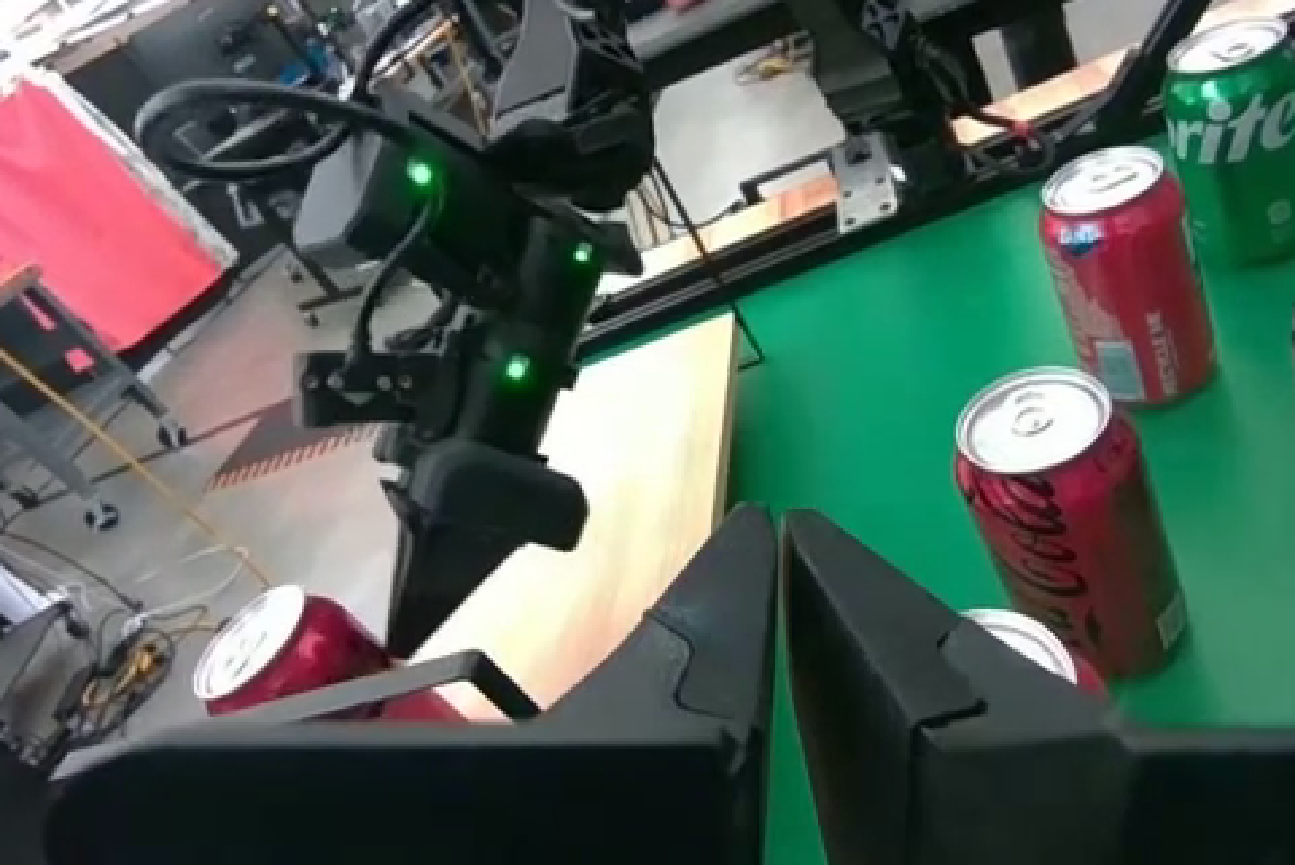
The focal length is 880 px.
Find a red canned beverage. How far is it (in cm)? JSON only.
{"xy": [1124, 265], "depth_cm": 39.9}
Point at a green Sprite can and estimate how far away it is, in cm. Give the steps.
Pixel: (1237, 109)
Edge pixels: (1223, 25), (1265, 259)
Apparent size = √((1265 - 1223)² + (259 - 25)²) = 238 px
True size ≈ 12.9 cm
Depth = focal length × true size / apparent size = 880 × 12.9 / 238 = 47.7 cm
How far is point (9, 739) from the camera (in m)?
2.604
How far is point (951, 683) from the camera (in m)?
0.063
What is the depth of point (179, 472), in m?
3.746
